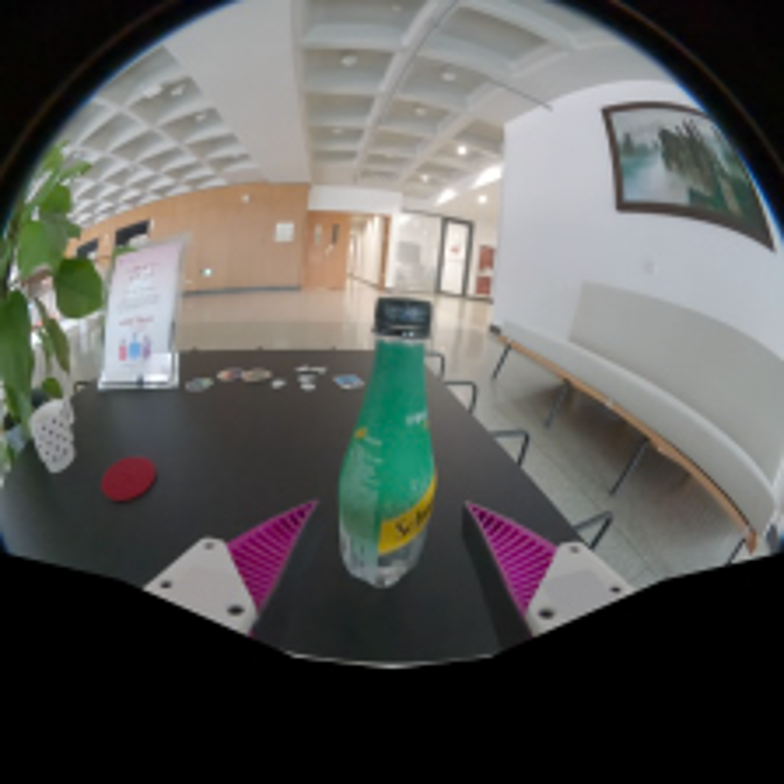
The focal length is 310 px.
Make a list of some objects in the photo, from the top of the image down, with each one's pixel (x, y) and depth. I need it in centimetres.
wooden door: [327, 253], 663.0 cm
acrylic sign holder: [155, 369], 48.6 cm
green plastic bottle: [386, 474], 17.0 cm

